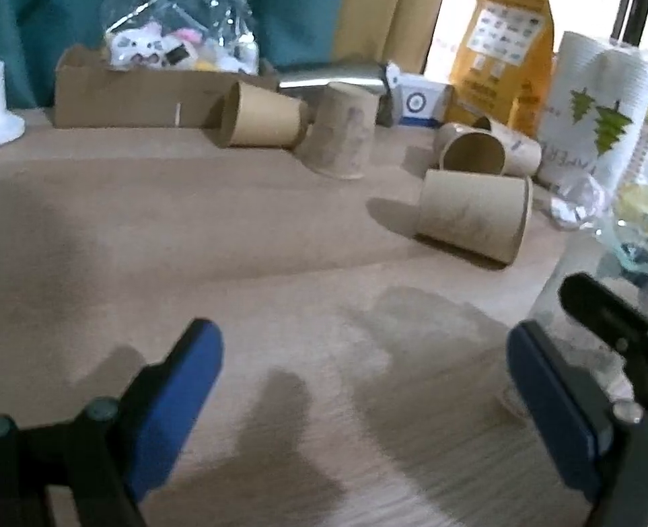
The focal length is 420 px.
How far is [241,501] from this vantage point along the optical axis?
14.2cm

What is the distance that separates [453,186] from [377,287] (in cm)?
10.9

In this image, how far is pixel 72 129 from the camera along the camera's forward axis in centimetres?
37.7

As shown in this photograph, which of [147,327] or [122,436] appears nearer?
[122,436]

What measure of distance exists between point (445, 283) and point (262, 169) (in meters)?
0.203

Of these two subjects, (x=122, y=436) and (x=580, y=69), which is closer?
(x=122, y=436)

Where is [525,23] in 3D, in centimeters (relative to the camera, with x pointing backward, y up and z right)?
(-44.7, 32.5, 27.3)

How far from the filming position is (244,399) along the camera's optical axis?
0.183 metres

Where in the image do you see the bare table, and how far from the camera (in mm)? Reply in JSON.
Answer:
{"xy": [29, 254], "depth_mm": 219}

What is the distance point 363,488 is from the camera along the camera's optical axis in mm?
156

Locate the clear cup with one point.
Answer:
[553,301]

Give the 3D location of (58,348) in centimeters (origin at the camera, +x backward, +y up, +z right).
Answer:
(-17.6, -4.6, -13.5)

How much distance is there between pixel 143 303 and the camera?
0.711 feet

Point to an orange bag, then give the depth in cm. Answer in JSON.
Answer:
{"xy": [507, 52], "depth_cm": 47.7}

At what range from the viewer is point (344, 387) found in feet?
0.658

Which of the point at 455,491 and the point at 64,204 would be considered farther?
the point at 64,204

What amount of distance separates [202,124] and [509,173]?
38.1 cm

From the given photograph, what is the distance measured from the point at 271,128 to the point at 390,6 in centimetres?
27.9

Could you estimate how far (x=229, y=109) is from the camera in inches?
15.97

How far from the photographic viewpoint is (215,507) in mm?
138
